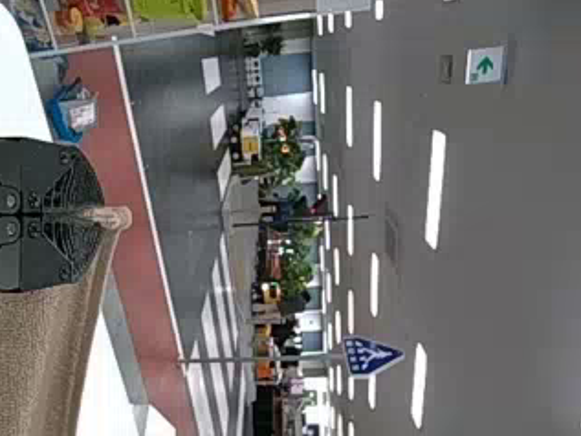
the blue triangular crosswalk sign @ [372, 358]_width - 0.50 meters
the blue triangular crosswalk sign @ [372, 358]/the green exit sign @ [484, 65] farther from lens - The blue triangular crosswalk sign
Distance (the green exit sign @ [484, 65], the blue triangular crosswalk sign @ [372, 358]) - 2.43 meters
